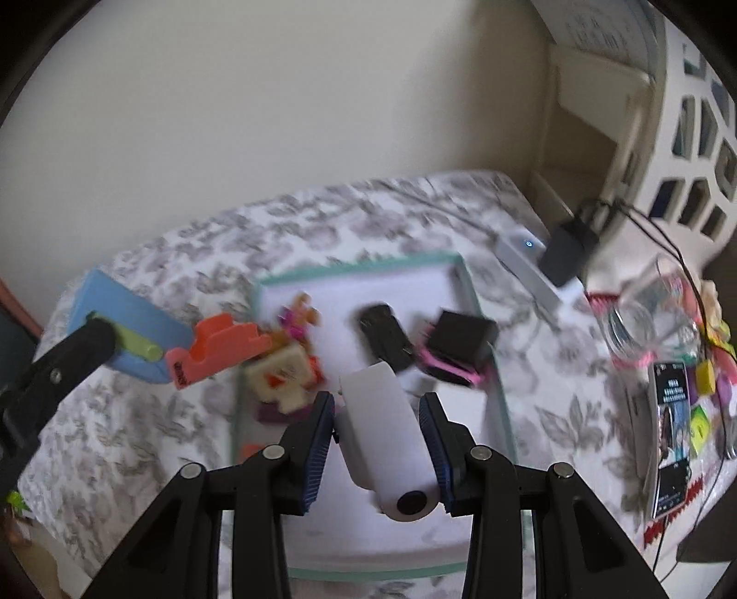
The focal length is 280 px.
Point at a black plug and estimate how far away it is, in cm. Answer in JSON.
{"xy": [568, 246], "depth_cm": 21.4}
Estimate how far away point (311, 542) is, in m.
0.180
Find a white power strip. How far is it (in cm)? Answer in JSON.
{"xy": [530, 267], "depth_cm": 27.3}
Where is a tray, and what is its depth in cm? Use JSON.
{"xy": [501, 406], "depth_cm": 20.6}
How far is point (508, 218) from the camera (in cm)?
36.0
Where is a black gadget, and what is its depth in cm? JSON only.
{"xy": [384, 339], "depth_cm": 24.5}
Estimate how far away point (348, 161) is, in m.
0.423
